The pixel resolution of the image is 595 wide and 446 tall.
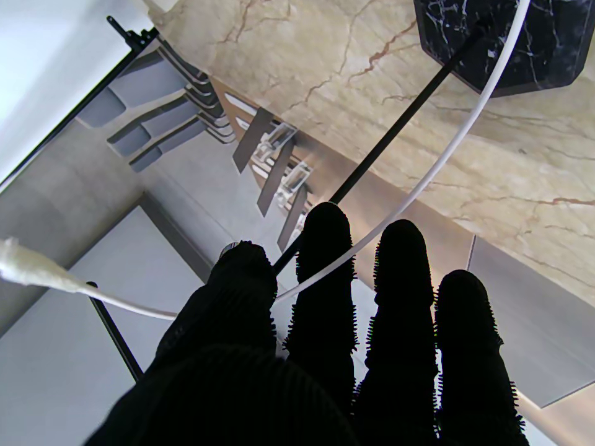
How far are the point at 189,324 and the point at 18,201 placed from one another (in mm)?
976

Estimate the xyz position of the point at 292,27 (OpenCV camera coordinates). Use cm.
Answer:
(-0.4, -18.8, 33.4)

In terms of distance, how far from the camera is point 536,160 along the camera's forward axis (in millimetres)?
229

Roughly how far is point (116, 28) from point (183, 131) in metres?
0.270

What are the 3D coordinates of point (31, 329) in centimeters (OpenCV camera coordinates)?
(-52.3, 21.0, 68.1)

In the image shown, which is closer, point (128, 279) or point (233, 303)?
point (233, 303)

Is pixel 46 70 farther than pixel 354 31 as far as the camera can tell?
Yes

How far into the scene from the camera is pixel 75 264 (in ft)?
2.356

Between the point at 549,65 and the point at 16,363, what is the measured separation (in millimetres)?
894

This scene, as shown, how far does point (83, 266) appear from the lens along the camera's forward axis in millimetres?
706

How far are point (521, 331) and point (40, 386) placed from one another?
30.95 inches

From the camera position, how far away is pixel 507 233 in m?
0.336

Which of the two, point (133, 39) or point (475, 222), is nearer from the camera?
point (475, 222)

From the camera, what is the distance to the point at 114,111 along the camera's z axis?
0.836 m

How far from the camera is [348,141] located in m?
0.463

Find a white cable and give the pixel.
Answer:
[445, 155]

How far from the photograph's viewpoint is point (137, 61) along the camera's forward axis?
829 mm

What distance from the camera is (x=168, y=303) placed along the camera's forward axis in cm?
59.8
